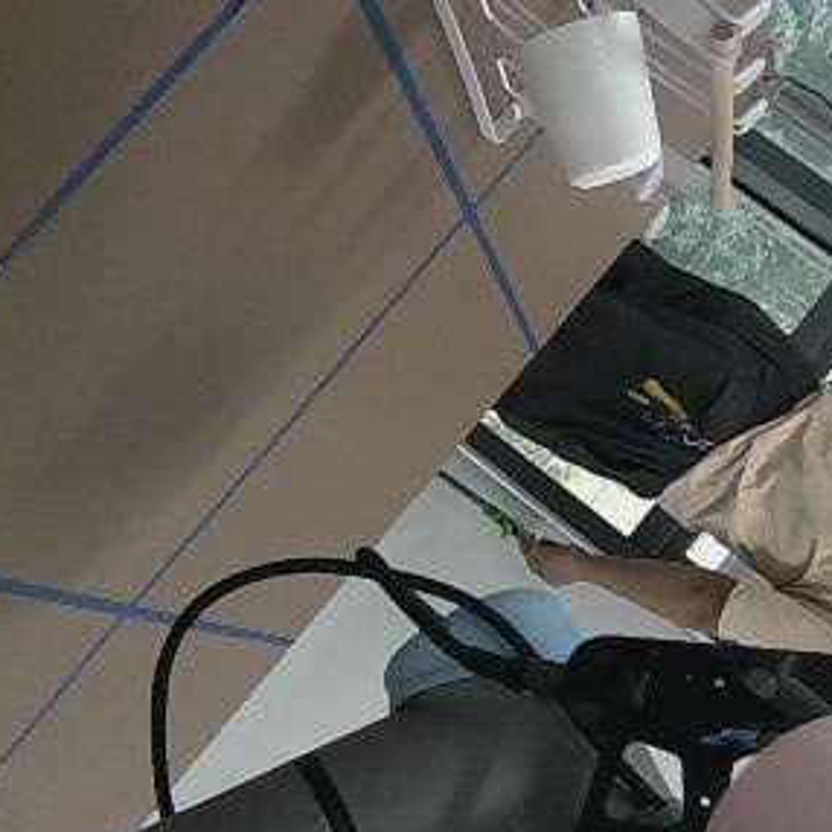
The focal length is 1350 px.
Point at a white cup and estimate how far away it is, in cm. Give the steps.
Location: (580, 71)
Edge pixels: (572, 24), (604, 184)
Span in the image = √((604 - 572)² + (184 - 24)²) = 163 px
Actual span ≈ 8.8 cm
Distance from the camera = focal length × actual span / span in the image = 1350 × 8.8 / 163 = 72.9 cm
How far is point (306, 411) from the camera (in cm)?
103.6
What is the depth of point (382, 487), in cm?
130.2
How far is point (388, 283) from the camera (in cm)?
101.3
